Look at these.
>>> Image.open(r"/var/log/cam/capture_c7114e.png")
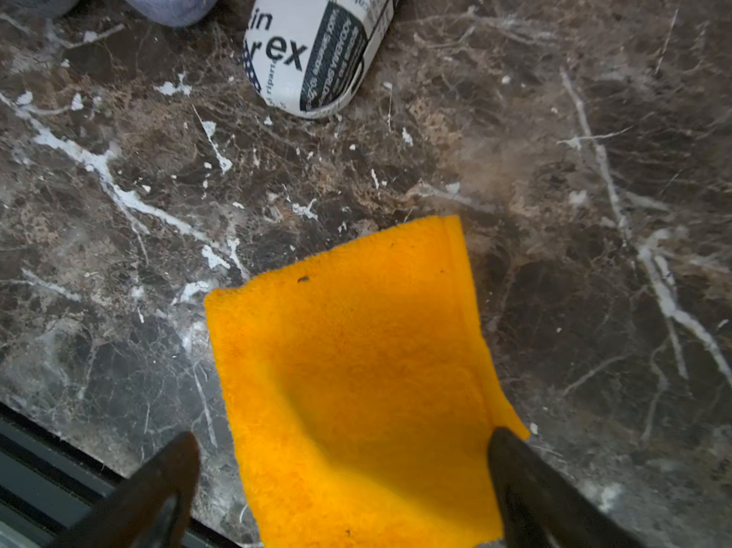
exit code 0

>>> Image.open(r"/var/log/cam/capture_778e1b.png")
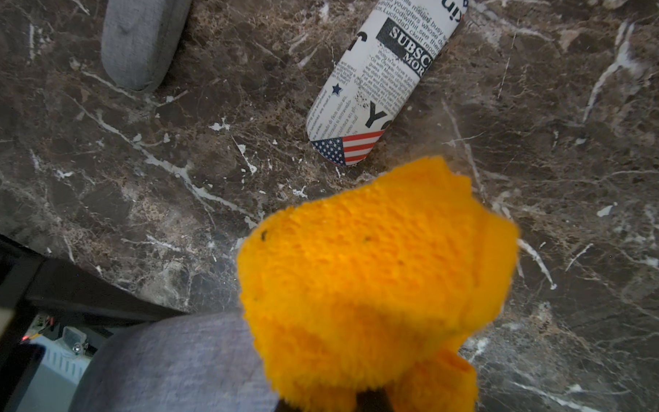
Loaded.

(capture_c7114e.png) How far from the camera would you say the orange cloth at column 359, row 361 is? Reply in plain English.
The orange cloth at column 359, row 361 sits about 12.0 cm away.
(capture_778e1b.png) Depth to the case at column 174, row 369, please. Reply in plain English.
About 12.2 cm from the camera.
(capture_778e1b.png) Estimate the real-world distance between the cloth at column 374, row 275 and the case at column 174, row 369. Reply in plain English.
My estimate is 12.2 cm.
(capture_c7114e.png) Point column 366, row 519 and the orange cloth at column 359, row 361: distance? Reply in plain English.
The distance is about 5.8 cm.
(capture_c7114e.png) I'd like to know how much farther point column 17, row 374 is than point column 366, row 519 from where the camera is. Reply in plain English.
Point column 17, row 374 sits 6.5 cm further back.
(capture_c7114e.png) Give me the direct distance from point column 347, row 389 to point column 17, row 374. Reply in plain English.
Somewhere around 23.4 cm.
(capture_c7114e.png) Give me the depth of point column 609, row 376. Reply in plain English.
The depth is 16.5 cm.
